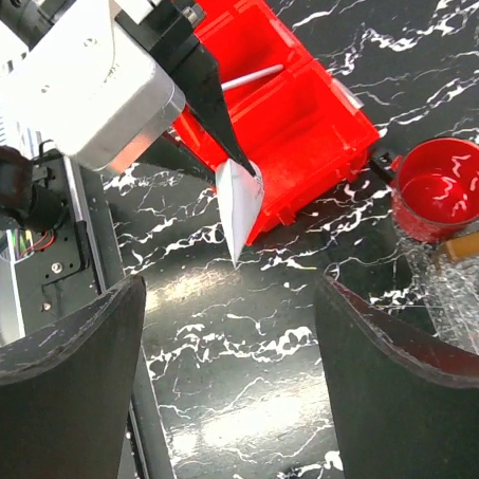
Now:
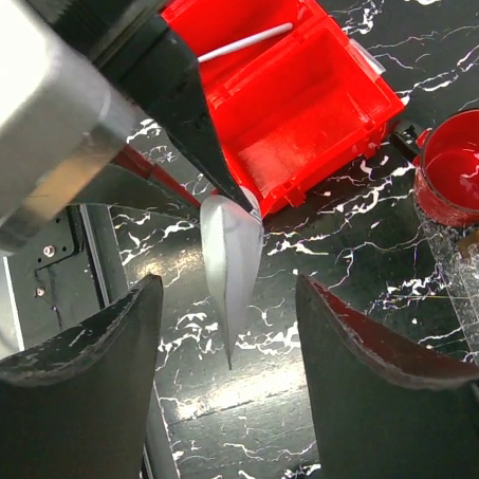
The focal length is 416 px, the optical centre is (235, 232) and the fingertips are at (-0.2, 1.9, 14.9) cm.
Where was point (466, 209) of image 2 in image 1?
[438, 224]
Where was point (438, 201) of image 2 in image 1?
[413, 218]
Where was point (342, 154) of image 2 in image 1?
[327, 177]
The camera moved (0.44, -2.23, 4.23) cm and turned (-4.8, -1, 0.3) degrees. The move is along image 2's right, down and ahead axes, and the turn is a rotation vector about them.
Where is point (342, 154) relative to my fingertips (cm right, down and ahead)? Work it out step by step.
Same point in image 1: (327, 177)
Lens distortion: small
Without the rotation = (327, 177) rotated by (4.8, 1, -0.3) degrees = (336, 140)
Disparity in y = 140 - 154 = -14 px
Pixels from centre = 140 - 232 = -92 px
Depth = (focal length * move down - pixels from centre * move ahead) / disparity = (416 * (-2.23) - (-92) * 4.23) / (-14) = (-927.68 - (-389.16)) / (-14) = -538.52 / (-14) = 38.5 cm
Right of the camera = (x - centre x) * depth / focal length = (342 - 235) * 38.5 / 416 = 9.9 cm
Down from the camera = (y - centre y) * depth / focal length = (154 - 232) * 38.5 / 416 = -7.2 cm
From the fingertips = (right, down, depth) - fingertips = (9.9, -7.2, 38.5) - (-0.2, 1.9, 14.9) = (10.1, -9.1, 23.6) cm
Between the fingers? no
